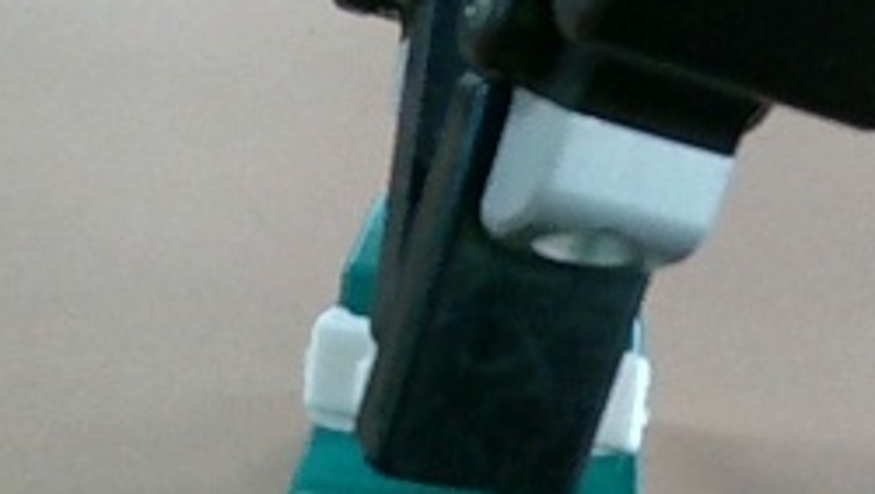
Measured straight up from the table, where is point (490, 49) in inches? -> Approx. 3.6 inches
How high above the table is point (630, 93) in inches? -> Approx. 3.6 inches
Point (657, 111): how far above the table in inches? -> Approx. 3.5 inches
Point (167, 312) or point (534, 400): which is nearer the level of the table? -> Point (167, 312)
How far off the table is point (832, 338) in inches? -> Approx. 0.0 inches
